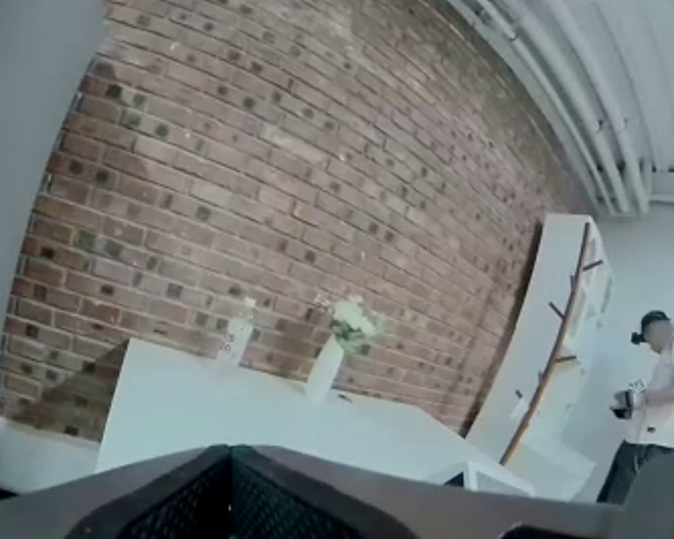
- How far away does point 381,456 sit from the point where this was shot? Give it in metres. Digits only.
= 0.702
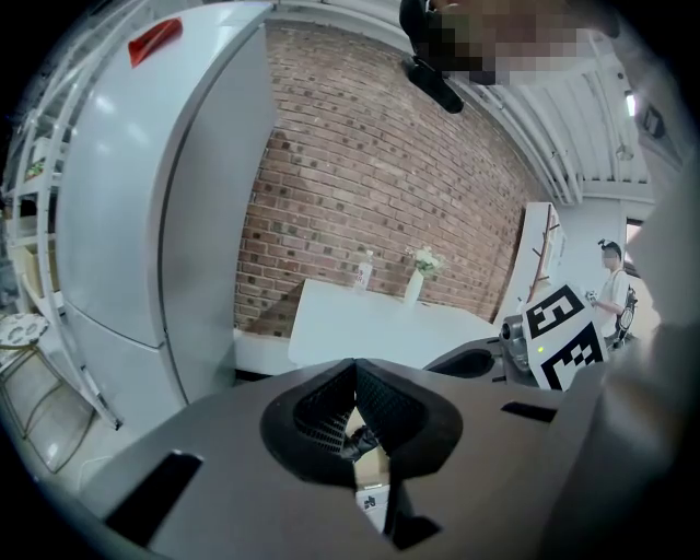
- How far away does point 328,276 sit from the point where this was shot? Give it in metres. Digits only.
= 0.860
